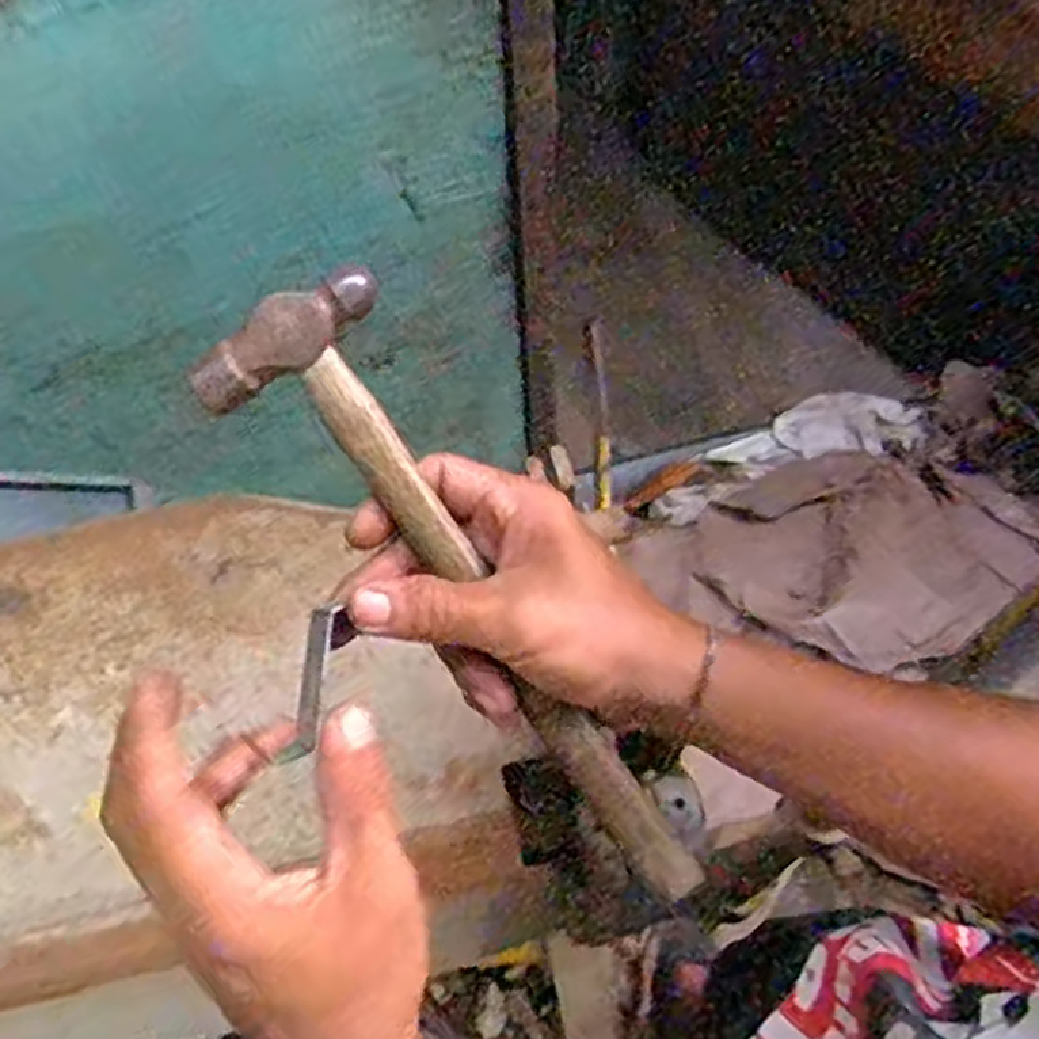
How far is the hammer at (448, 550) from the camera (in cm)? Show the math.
Opposite edges: (209, 351), (702, 884)
Actual size across the view: about 28.5 cm
Apparent size = sqrt((702 - 209)^2 + (884 - 351)^2) = 726 px
Focal length: about 960 px
Distance from the camera = focal length * actual size / apparent size = 960 * 28.5 / 726 = 37.7 cm
